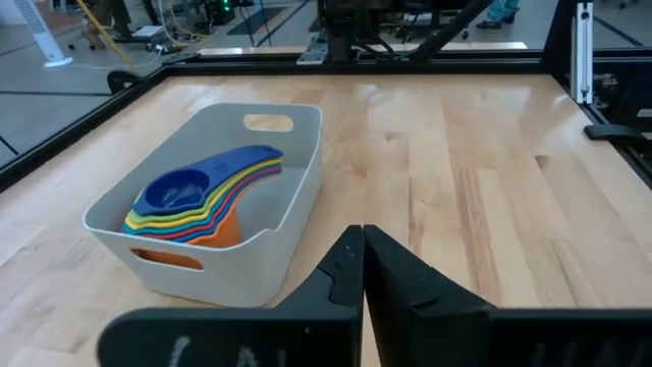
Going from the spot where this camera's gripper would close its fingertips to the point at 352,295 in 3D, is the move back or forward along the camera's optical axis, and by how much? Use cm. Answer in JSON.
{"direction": "back", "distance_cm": 4.7}

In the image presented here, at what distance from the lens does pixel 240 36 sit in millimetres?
4078

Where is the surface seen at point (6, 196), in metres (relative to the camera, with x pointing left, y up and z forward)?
(0.391, -0.011, 0.396)

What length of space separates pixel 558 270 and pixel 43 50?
5653 millimetres

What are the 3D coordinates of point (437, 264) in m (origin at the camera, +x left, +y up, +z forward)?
(-0.089, -0.063, 0.270)

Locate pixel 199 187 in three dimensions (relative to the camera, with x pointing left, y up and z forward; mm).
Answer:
(104, 0, 265)

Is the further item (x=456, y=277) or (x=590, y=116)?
(x=590, y=116)

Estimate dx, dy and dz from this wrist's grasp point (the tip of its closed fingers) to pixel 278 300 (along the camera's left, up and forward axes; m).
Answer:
(0.049, -0.069, 0.147)

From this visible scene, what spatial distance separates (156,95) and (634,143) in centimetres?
72.6

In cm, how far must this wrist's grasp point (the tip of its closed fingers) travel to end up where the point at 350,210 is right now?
22.0

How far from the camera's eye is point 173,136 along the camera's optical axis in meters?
0.313

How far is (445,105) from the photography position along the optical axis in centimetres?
48.9

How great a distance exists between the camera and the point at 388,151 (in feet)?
1.331

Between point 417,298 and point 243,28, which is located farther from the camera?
point 243,28

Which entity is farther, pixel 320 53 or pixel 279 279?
pixel 320 53

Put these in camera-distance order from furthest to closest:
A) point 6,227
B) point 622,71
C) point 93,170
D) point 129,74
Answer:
point 129,74 > point 622,71 > point 93,170 > point 6,227

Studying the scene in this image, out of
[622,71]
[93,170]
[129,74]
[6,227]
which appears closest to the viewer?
[6,227]

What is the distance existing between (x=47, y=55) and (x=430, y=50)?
527.1 cm

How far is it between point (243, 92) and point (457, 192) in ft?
1.369

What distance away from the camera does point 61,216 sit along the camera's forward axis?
357 mm

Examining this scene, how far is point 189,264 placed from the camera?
0.763 ft

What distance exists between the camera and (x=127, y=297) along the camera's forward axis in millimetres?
269

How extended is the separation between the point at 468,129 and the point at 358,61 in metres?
0.272

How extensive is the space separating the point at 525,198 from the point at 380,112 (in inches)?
9.21

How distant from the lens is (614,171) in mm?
343

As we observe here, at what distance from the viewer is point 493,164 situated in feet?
1.209

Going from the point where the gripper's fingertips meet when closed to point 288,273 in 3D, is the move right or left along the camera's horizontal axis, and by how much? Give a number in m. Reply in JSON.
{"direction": "left", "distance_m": 0.043}
